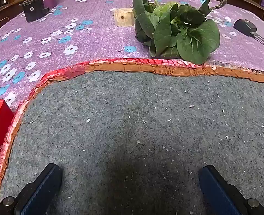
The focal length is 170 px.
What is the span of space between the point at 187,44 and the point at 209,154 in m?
0.131

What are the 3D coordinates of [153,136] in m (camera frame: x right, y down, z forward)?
(0.016, 0.022, 0.127)

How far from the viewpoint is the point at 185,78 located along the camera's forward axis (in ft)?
0.547

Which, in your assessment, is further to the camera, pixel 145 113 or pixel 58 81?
pixel 58 81

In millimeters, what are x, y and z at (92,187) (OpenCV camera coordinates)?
(-26, 52, 101)

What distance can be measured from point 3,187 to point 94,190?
7.8 centimetres

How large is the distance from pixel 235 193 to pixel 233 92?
122mm

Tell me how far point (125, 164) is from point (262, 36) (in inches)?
17.87

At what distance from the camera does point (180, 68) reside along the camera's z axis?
175 mm

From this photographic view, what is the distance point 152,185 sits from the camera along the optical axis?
4.03 inches

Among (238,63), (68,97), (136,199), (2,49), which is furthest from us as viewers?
(2,49)

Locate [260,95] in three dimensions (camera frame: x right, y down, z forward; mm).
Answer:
(155, -18, 159)

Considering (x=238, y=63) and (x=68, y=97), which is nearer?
(x=68, y=97)

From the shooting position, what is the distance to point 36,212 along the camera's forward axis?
6.4 cm

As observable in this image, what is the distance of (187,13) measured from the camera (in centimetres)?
17.8

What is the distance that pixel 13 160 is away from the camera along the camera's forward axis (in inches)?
4.23

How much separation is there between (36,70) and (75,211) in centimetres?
18.2

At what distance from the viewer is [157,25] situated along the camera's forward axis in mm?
160

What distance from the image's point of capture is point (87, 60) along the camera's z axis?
0.203m

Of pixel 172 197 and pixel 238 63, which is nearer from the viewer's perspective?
pixel 172 197

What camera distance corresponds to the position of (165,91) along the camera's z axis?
155mm

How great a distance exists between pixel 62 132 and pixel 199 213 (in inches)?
4.67

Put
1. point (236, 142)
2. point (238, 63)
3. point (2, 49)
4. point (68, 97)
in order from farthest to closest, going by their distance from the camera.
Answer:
1. point (2, 49)
2. point (238, 63)
3. point (68, 97)
4. point (236, 142)
